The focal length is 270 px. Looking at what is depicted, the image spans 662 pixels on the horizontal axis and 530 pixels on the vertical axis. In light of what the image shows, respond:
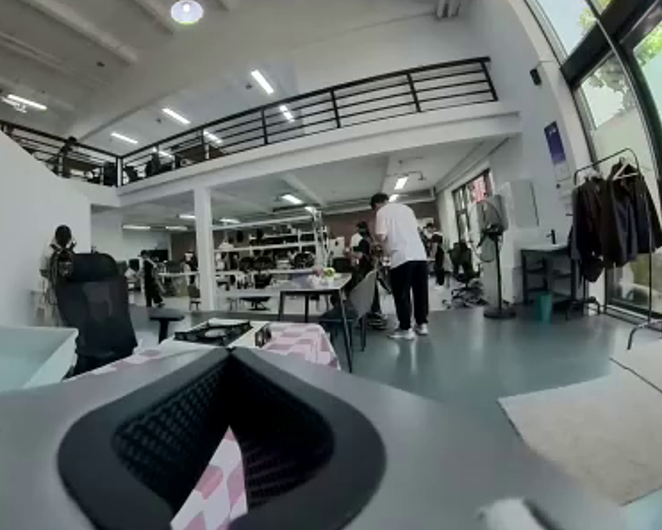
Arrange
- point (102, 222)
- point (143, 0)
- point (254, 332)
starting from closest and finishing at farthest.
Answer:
point (254, 332) → point (143, 0) → point (102, 222)

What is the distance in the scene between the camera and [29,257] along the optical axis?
1.92 meters

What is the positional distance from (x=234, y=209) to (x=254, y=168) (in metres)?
2.41

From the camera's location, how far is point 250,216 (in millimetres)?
6582

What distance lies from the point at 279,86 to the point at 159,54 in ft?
10.56

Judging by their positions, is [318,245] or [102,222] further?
[102,222]

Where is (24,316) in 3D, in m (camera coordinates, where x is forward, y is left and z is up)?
(1.878, 3.531, -0.839)

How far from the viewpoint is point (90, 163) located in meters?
4.09

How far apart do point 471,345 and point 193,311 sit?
449.9 cm

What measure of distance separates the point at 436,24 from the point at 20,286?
746.5 centimetres

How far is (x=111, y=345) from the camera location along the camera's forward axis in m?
1.22

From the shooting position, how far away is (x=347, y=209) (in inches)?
293.17

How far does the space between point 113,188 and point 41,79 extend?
159.72 inches

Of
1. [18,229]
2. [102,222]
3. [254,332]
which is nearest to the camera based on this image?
[254,332]

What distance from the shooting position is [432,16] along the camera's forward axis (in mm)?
3722

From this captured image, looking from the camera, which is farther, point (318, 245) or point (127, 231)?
point (127, 231)

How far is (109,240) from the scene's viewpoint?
520.0 cm

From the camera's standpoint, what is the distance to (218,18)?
4.00 meters

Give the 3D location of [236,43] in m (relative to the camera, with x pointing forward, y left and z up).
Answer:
(4.220, 1.648, 4.595)

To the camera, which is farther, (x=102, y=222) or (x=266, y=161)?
(x=102, y=222)

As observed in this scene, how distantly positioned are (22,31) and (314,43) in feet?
21.18

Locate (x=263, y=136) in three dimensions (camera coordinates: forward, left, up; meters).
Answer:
(4.321, 1.103, 2.275)

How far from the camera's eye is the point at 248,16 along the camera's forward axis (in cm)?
398.8
